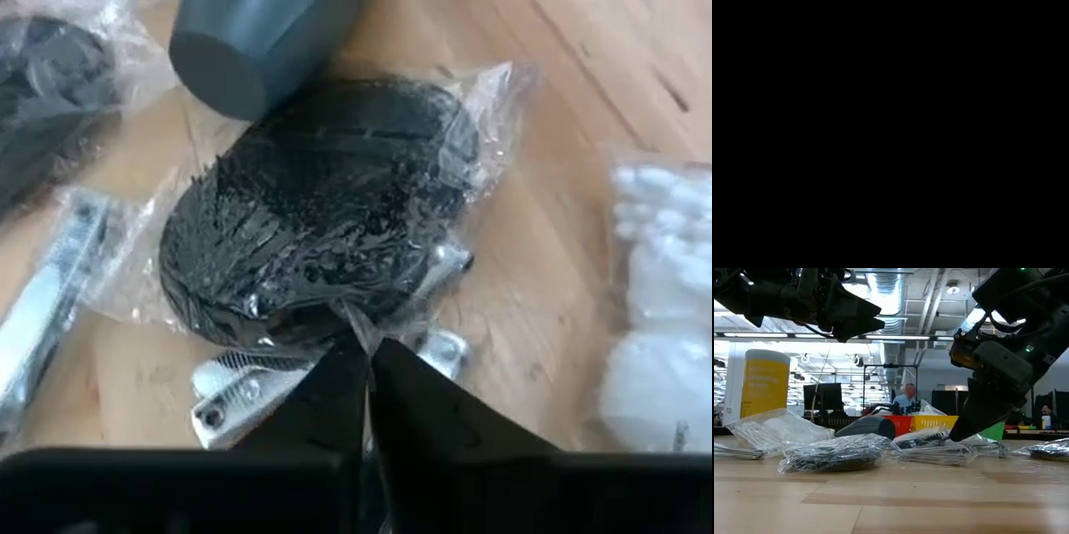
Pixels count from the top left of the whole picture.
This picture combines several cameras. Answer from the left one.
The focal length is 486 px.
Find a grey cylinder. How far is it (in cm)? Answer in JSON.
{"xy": [254, 46], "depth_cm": 12.0}
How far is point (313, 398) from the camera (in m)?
0.07
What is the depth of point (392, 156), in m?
0.13
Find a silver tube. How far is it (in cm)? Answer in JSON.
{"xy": [248, 389], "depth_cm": 12.2}
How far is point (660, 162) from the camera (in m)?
0.13
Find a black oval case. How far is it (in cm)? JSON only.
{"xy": [320, 209], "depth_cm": 12.1}
